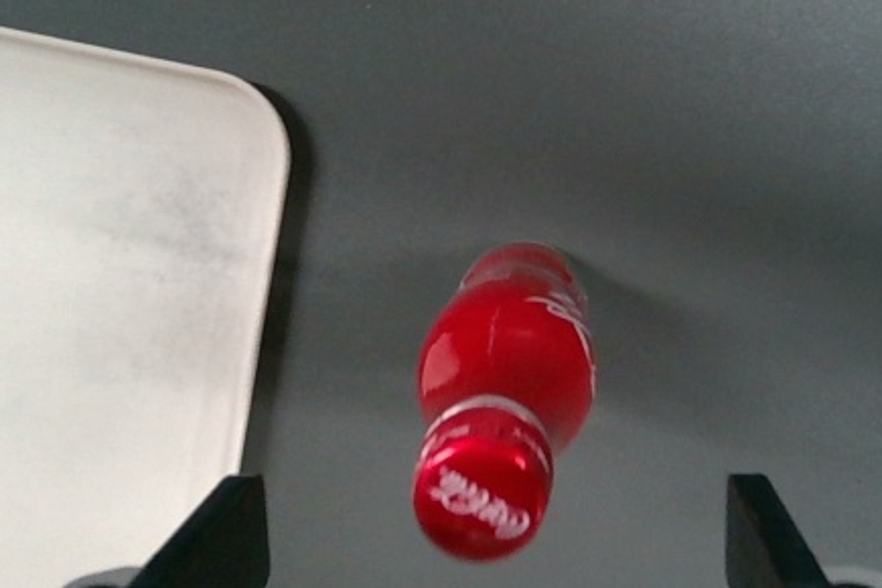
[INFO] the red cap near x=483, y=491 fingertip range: 0.6 cm
